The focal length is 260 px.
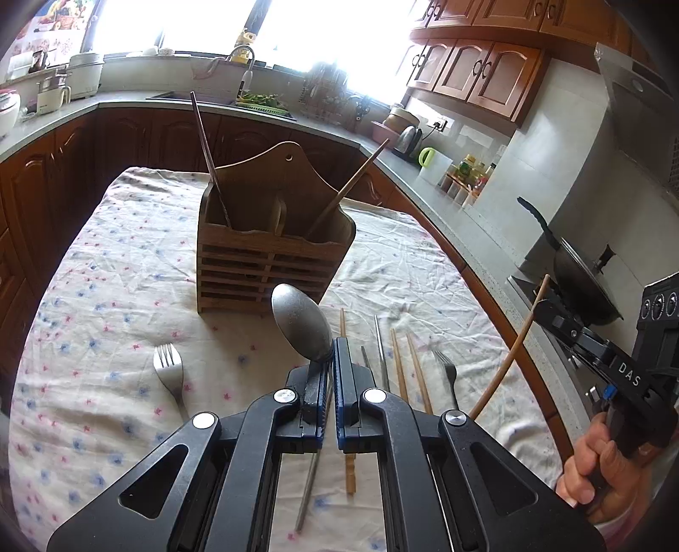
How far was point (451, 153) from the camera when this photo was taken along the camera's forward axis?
1327mm

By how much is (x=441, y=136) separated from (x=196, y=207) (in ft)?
5.252

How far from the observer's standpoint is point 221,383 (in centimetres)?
22.2

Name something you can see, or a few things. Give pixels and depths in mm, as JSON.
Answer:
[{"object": "flowered cloth", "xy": [106, 272], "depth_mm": 244}, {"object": "metal spoon", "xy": [301, 323], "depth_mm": 95}, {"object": "utensil holder", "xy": [272, 251], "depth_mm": 237}, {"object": "fork", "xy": [170, 370], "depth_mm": 197}]

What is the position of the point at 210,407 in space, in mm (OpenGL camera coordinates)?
(-105, -116, -200)

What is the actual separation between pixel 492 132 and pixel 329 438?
5.020 ft

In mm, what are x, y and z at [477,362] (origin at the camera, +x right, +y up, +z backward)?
(257, -142, -378)

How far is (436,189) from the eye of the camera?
1.082 metres

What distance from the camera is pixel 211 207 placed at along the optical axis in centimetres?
21.6

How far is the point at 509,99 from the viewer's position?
663mm

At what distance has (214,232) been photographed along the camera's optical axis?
208 millimetres

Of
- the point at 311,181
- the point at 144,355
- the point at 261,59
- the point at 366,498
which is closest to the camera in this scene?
the point at 366,498

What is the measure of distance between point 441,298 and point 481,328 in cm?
10.9

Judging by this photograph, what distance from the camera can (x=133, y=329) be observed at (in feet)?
0.710

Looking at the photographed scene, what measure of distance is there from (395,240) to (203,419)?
582 millimetres

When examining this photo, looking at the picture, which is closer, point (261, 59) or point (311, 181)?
point (311, 181)

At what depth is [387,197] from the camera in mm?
985

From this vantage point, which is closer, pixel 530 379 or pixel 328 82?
pixel 530 379
